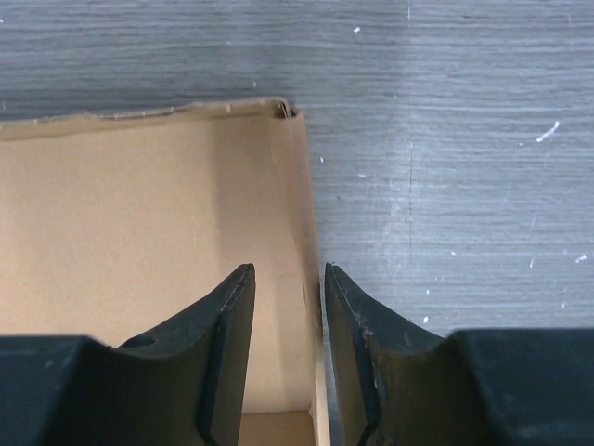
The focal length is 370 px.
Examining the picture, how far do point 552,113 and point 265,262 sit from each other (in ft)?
0.51

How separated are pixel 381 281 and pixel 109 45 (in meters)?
0.17

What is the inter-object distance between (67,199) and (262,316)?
0.12 metres

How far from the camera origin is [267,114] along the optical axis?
0.17 metres

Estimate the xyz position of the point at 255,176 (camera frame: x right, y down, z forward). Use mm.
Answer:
(-18, -25, 180)

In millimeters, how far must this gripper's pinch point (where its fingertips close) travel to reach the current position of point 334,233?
49

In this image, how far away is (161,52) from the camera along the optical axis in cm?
16.1

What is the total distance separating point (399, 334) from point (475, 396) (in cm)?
4.4

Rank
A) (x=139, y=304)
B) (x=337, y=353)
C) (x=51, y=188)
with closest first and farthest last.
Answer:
(x=337, y=353)
(x=51, y=188)
(x=139, y=304)

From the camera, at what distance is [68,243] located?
192 mm

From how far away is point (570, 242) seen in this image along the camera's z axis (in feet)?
0.62

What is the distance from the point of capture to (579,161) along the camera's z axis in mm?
176

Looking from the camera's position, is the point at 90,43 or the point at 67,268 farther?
the point at 67,268

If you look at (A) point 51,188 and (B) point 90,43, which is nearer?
(B) point 90,43

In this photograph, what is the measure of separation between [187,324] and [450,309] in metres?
0.17

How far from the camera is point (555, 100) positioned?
6.56 inches

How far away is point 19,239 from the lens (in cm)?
19.1

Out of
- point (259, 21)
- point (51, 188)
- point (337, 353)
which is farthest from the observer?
point (51, 188)

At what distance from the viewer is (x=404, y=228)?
0.617 ft

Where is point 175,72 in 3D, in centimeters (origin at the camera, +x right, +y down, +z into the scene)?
(-5.2, -7.0, 16.4)

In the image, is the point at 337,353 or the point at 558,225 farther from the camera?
the point at 558,225

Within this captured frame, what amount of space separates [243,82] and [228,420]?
0.14m

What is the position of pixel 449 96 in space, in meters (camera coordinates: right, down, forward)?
(0.073, -0.060, 0.166)

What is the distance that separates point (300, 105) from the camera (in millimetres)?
168

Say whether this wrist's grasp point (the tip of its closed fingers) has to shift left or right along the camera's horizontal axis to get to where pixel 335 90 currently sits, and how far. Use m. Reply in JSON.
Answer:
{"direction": "right", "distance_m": 0.022}

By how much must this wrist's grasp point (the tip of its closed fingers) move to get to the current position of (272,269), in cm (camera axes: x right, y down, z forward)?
(-0.8, 0.5, 4.7)

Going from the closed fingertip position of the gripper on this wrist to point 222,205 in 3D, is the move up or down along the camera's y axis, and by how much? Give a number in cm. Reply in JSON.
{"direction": "up", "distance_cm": 2.9}
